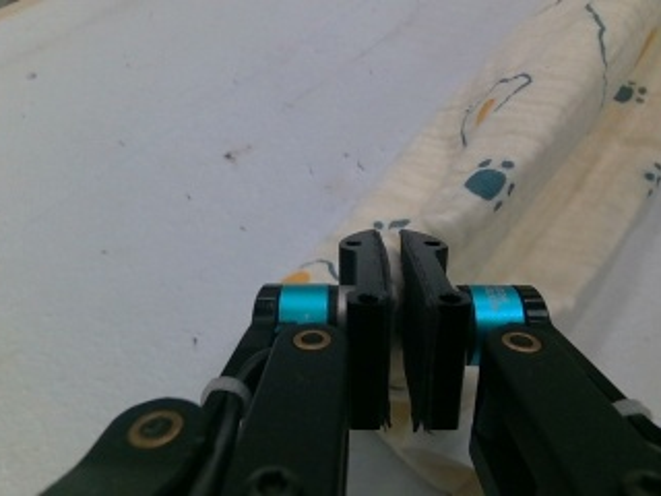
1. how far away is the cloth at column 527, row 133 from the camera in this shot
13.8 centimetres.
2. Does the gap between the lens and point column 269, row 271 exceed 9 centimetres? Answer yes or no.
Yes.
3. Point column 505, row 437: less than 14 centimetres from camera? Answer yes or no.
Yes.
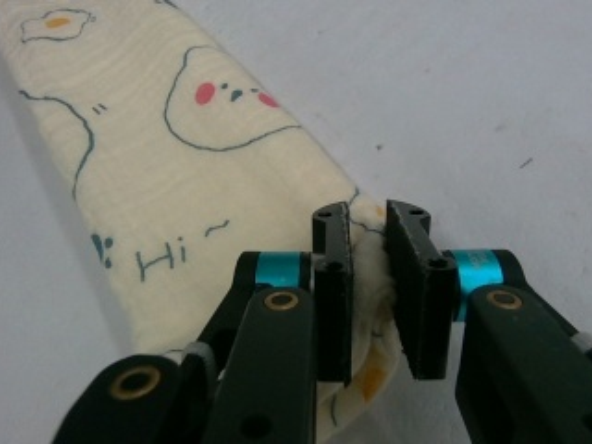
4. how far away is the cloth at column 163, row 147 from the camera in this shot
14.3 centimetres.
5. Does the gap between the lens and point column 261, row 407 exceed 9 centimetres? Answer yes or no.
No.
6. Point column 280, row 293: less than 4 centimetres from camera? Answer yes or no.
No.
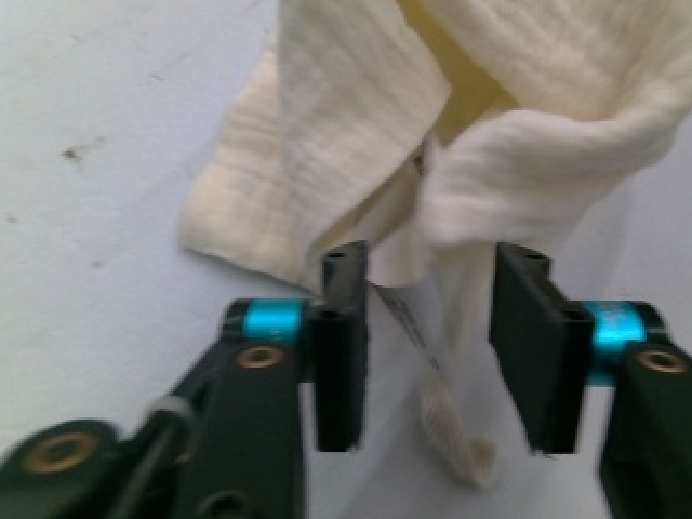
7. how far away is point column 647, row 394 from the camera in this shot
5.8 centimetres.
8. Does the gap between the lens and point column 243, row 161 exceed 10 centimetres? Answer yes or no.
Yes.
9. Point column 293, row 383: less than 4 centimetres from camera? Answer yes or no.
No.
